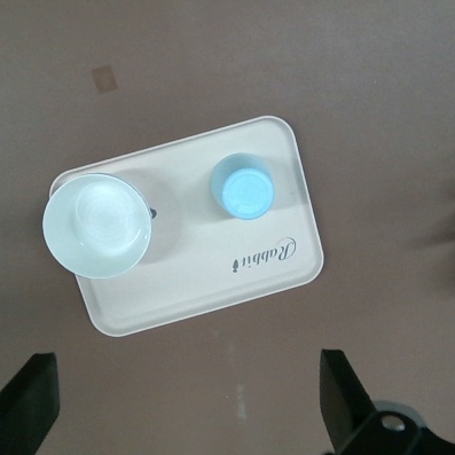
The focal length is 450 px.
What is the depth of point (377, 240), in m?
0.58
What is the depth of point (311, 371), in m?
0.60
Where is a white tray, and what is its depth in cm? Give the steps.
Location: (186, 277)
Edge pixels: (166, 143), (213, 310)
Size in pixels = sqrt((213 - 166)**2 + (310 - 143)**2) = 173 px
True size ~ 22.3 cm
Depth = focal length * true size / size in pixels = 450 * 22.3 / 173 = 58.0 cm
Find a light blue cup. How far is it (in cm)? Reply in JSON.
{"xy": [242, 187], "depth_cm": 46.7}
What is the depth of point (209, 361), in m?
0.59
